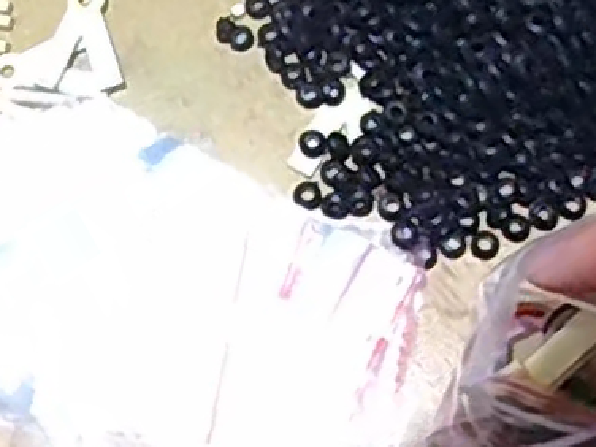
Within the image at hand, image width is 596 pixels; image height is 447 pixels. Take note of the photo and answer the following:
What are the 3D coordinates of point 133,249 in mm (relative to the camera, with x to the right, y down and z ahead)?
(-57, 9, 339)

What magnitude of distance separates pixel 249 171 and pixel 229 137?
1.6cm

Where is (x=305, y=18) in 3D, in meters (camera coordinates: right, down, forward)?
(0.003, -0.075, 0.353)

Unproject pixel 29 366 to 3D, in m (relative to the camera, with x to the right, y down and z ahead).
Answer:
(-0.090, 0.048, 0.327)

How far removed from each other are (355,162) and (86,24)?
0.115 meters

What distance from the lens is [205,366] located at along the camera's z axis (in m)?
0.328

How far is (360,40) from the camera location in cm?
35.5

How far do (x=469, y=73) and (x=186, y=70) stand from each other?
0.104 meters

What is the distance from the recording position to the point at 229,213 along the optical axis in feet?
1.121

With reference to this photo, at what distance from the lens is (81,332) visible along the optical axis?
33.0cm

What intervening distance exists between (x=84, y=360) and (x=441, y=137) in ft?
0.474

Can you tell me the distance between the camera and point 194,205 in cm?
34.2

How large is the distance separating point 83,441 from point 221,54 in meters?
0.146

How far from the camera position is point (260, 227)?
34.0cm

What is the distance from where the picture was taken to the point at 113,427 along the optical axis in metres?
0.322

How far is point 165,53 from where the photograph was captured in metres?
0.361

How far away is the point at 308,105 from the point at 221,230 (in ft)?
0.185

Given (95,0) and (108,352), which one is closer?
(108,352)

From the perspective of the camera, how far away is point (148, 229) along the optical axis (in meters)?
0.340
